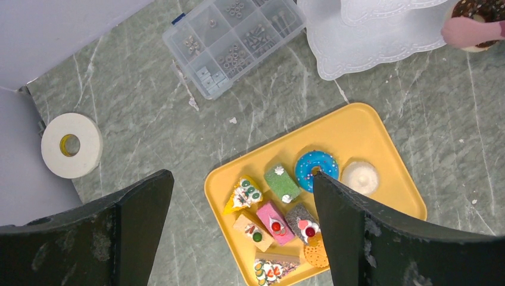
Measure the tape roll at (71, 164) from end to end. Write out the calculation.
True span ≈ 12.0 cm
Edge pixels: (72, 113), (72, 178)
Span in the image = 178 − 113 = 65 px
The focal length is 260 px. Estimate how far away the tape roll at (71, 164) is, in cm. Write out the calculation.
Depth = focal length × true span ÷ span in the image = 260 × 12.0 ÷ 65 = 48.0 cm
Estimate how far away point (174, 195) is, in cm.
45.4
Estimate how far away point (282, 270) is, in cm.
39.1
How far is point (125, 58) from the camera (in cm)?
47.4
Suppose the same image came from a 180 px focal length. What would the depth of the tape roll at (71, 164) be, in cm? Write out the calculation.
Depth = focal length × true span ÷ span in the image = 180 × 12.0 ÷ 65 = 33.2 cm
